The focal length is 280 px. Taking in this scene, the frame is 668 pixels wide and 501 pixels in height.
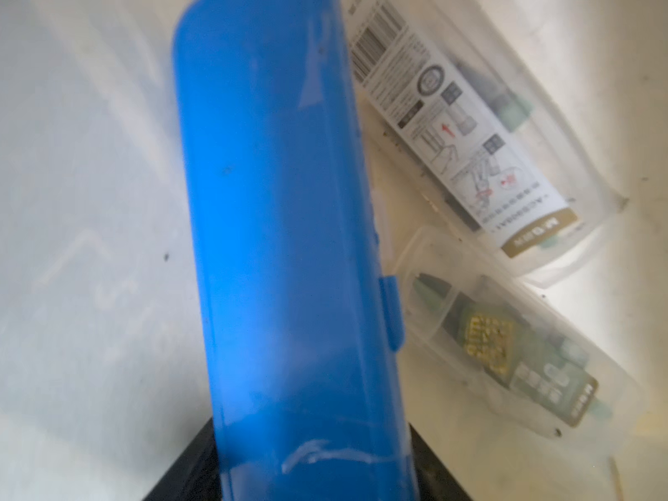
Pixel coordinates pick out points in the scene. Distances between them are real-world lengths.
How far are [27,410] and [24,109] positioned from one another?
7.4 centimetres

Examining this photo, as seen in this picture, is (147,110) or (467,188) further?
(467,188)

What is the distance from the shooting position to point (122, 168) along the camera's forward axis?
0.072m

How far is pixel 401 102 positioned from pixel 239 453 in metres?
0.109

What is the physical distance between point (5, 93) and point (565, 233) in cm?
17.9

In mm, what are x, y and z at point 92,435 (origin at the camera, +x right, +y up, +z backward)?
(-71, -51, -73)

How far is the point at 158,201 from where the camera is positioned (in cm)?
7.6

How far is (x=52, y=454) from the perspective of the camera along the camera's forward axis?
69 millimetres

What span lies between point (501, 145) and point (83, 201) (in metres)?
0.131

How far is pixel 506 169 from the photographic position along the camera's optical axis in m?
0.107

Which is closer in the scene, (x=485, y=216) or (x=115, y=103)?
(x=115, y=103)

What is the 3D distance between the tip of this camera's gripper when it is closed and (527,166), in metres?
0.112

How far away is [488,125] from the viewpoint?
10.3 cm

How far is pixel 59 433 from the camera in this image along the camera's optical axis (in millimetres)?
70

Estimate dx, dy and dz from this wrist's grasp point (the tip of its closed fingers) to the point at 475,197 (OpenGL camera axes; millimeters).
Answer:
(62, 73, -20)

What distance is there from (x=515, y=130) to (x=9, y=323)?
0.530 ft

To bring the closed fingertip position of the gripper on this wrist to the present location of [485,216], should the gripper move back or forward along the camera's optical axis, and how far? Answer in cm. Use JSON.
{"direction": "forward", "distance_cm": 2.2}

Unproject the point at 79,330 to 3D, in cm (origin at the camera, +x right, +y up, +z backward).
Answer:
(-7.1, -2.1, -7.0)

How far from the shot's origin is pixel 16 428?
0.215 ft

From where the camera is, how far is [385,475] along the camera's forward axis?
0.056m

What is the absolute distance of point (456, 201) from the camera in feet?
0.377

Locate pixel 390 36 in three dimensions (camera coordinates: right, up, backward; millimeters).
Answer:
(18, 65, -96)

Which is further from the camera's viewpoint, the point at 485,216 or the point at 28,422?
the point at 485,216

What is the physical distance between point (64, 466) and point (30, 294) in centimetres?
4.7

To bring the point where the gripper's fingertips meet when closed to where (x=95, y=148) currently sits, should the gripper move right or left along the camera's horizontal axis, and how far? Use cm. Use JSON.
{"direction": "left", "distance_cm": 5.4}
